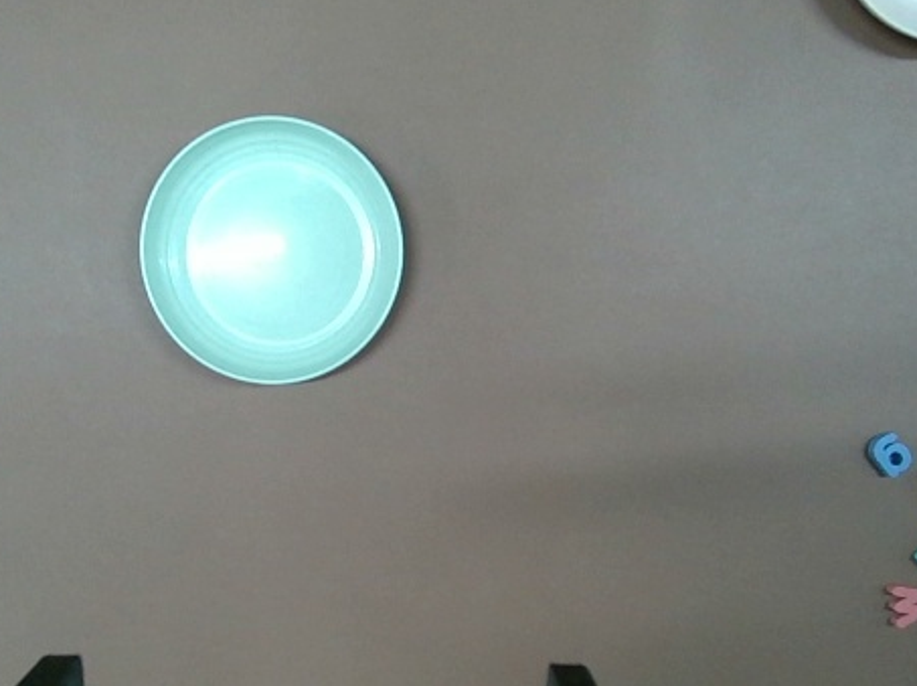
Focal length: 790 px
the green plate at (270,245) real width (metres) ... 0.199
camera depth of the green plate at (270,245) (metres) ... 0.613
